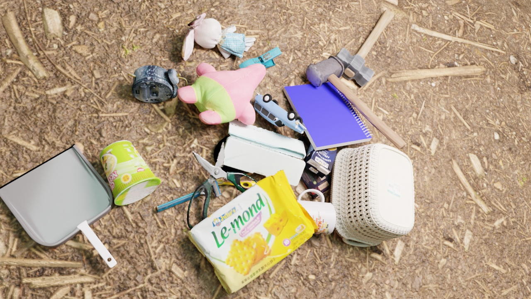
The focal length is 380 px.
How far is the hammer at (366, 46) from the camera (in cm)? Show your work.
Edges: (389, 9), (354, 89)
True size parallel to the image plane: about 26.4 cm
Size in pixels = sqrt((389 - 354)^2 + (89 - 9)^2) = 87 px
Depth = focal length * true size / size in pixels = 380 * 26.4 / 87 = 115.3 cm
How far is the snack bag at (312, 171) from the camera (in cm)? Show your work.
Edges: (307, 137), (307, 188)
True size parallel to the image plane: about 12.8 cm
Size in pixels = 188 - 137 = 51 px
Depth = focal length * true size / size in pixels = 380 * 12.8 / 51 = 95.4 cm
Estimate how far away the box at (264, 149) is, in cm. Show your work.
Edges: (225, 141), (305, 165)
True size parallel to the image plane: about 19.8 cm
Size in pixels = sqrt((305 - 225)^2 + (165 - 141)^2) = 84 px
Depth = focal length * true size / size in pixels = 380 * 19.8 / 84 = 89.6 cm
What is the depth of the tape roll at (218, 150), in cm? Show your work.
Edges: (226, 135), (242, 172)
True size parallel to the image plane: about 9.5 cm
Size in pixels = sqrt((242 - 226)^2 + (172 - 135)^2) = 40 px
Depth = focal length * true size / size in pixels = 380 * 9.5 / 40 = 90.2 cm
